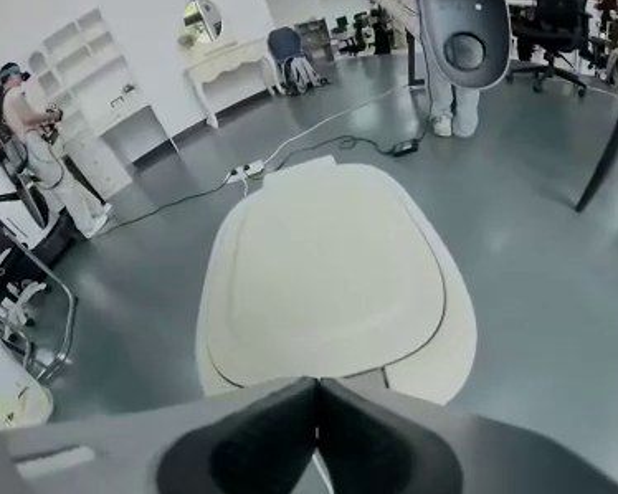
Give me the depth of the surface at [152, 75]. Looks like 2.31 m.
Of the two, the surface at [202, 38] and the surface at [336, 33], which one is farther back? That's the surface at [336, 33].
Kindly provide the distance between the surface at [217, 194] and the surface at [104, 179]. Around 1.89 m.
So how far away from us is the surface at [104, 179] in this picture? The camera is 2.17 m from the surface at [104, 179].
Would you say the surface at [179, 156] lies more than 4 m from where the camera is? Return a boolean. false
